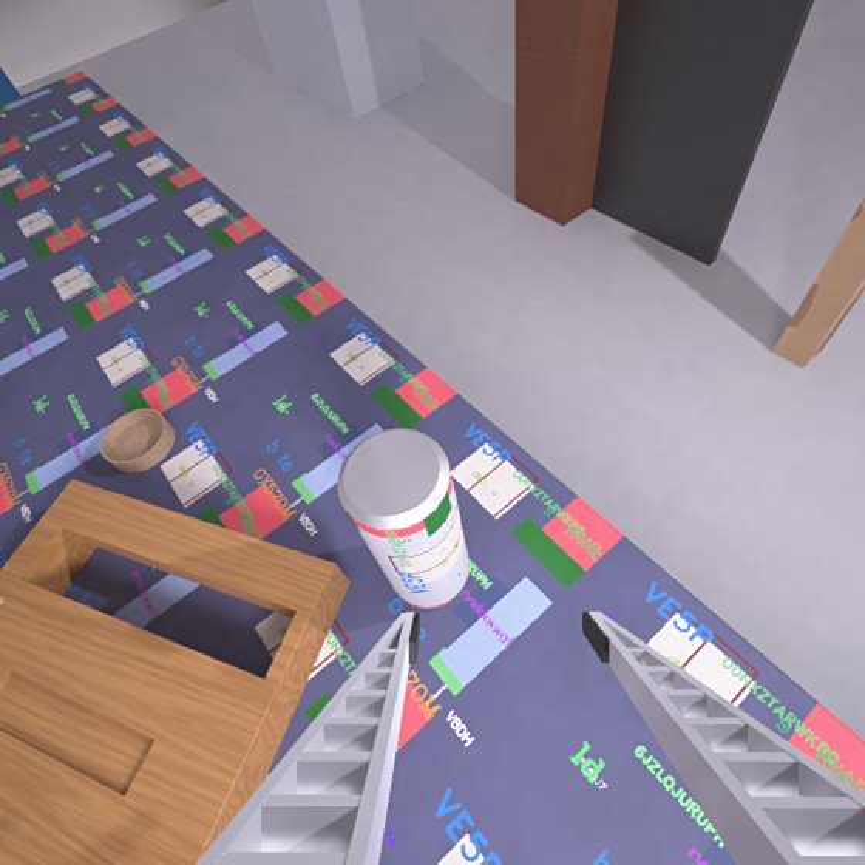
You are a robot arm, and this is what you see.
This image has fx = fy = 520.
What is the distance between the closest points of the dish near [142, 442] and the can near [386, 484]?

about 0.219m

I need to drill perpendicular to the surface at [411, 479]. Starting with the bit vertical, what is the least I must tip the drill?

about 0°

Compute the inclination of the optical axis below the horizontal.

about 55°

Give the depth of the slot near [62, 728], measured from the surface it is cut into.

about 0.004m

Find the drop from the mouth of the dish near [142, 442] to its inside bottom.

about 0.012m

